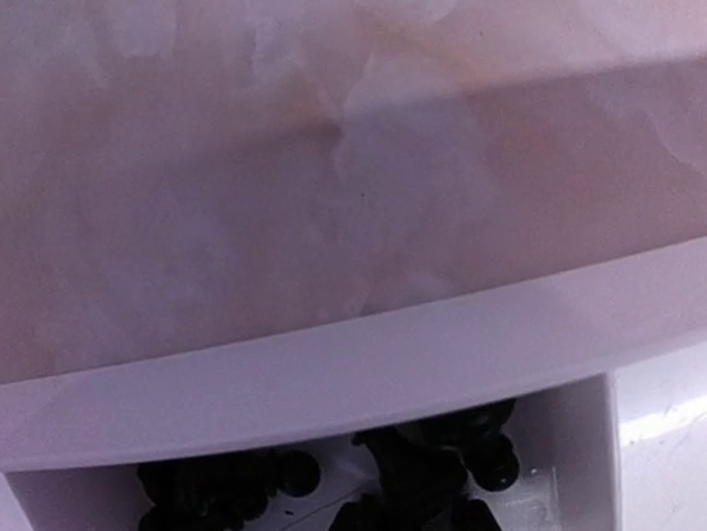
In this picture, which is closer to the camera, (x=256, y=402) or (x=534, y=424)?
(x=256, y=402)

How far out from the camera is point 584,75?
79 millimetres

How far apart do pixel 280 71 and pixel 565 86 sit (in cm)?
4.5

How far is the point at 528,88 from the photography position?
0.08 m

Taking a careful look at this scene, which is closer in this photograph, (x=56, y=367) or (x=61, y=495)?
(x=61, y=495)

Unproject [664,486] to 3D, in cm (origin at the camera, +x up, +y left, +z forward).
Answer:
(-4.5, -6.1, 9.3)

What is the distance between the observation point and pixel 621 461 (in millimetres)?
92

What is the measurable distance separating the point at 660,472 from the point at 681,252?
46mm

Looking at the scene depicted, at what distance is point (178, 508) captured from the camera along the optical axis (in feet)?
0.29

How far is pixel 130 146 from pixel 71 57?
0.80 inches

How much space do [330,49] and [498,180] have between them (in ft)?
0.11

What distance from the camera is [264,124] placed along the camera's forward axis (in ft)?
0.28

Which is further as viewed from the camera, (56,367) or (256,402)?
(56,367)

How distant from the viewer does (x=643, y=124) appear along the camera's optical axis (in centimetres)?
8.0

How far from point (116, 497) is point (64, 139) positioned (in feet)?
0.20

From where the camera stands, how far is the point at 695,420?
8.9cm

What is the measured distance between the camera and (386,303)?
89mm

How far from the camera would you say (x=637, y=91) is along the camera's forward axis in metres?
0.08

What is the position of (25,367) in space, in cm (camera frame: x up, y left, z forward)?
(-2.1, 6.6, 9.7)

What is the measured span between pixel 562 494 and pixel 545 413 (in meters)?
0.02

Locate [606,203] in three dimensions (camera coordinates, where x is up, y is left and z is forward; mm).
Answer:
(10, -41, 84)
